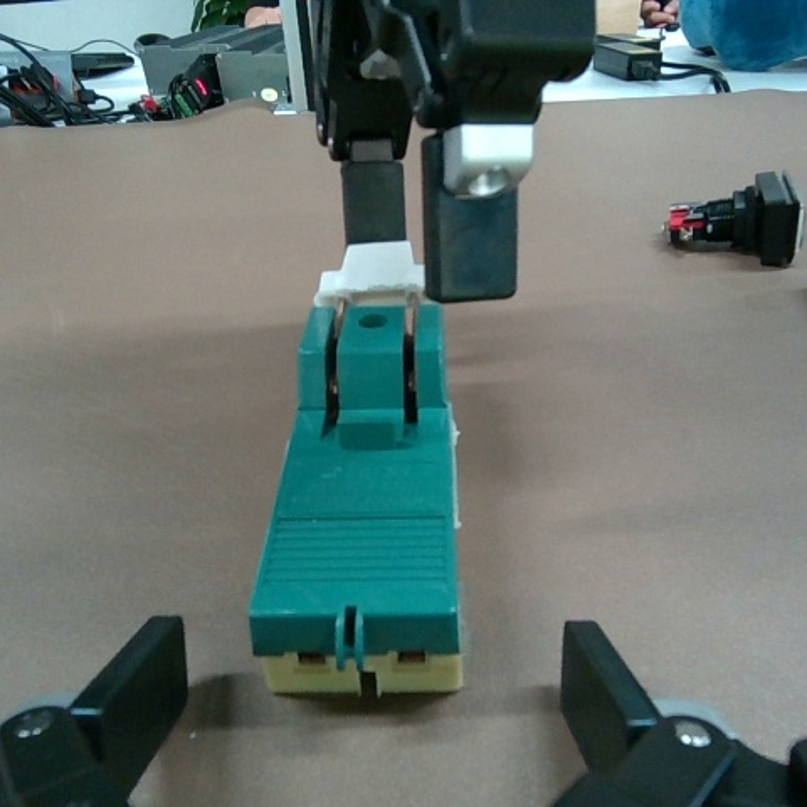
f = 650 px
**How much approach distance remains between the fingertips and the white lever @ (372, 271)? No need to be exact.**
The white lever @ (372, 271) is 5 centimetres ahead.

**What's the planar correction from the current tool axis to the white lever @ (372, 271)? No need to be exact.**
0 centimetres left and 10 centimetres up, then it's aligned.

